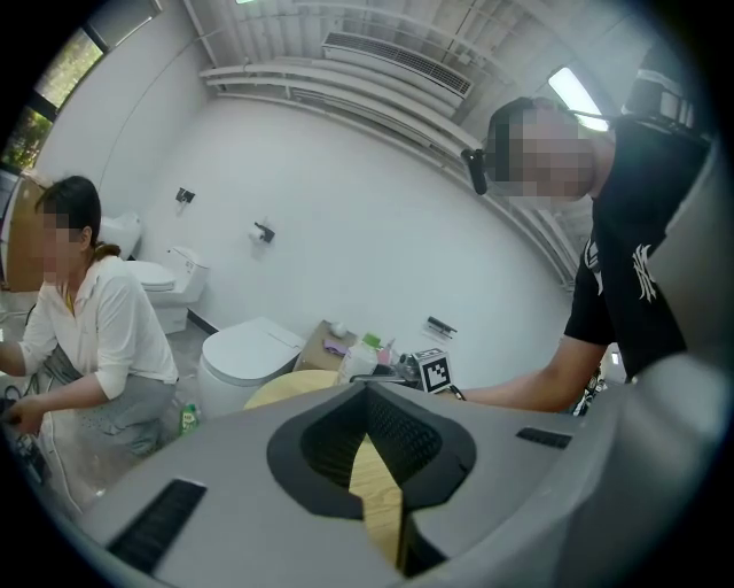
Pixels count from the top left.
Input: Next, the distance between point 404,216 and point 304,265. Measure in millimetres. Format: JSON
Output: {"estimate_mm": 965}
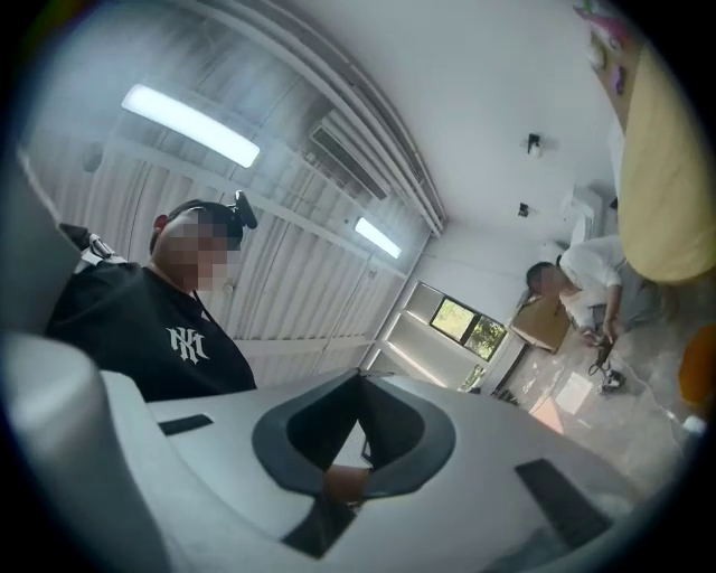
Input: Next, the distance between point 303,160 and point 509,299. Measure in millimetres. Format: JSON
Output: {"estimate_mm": 3552}
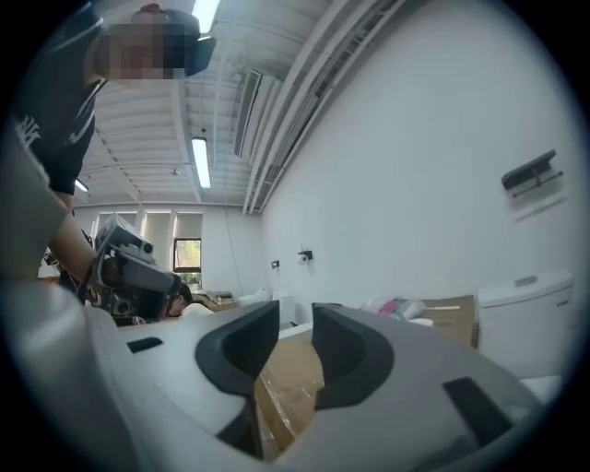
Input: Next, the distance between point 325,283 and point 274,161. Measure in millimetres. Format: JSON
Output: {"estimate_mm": 1885}
